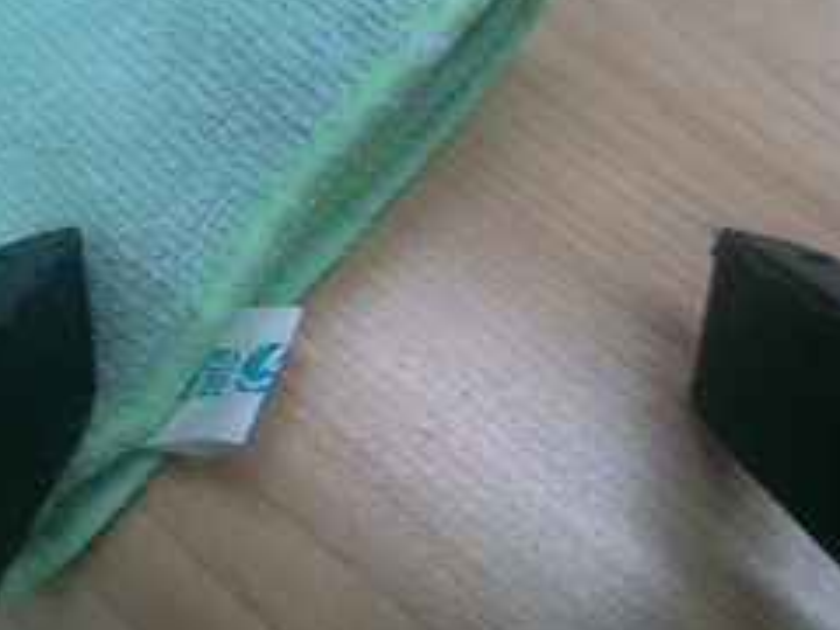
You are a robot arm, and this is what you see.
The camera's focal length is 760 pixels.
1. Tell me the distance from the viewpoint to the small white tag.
3.5 inches.
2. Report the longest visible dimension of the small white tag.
0.8 inches.
